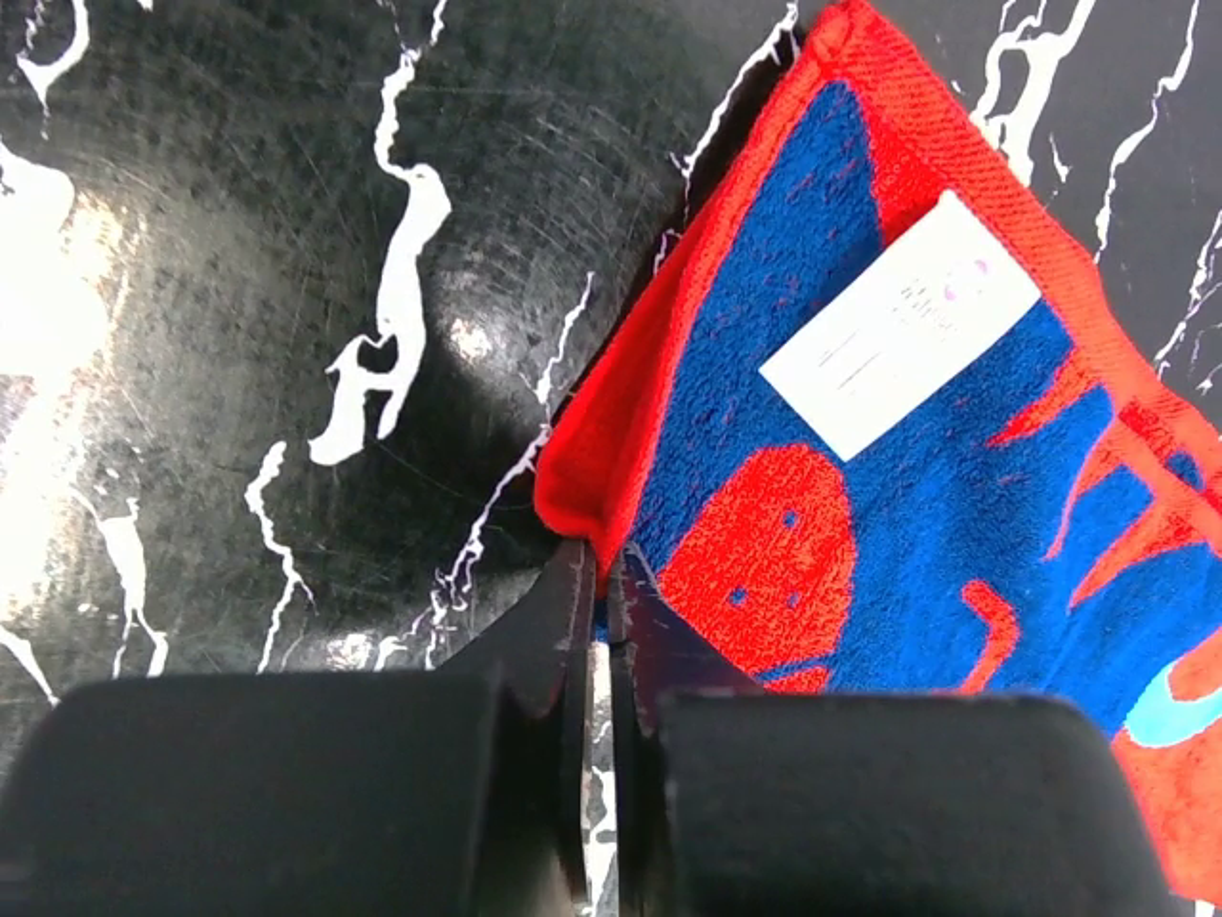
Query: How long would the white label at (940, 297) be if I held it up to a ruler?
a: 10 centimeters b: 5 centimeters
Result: b: 5 centimeters
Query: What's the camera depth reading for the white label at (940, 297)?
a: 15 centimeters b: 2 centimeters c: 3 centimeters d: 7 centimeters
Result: a: 15 centimeters
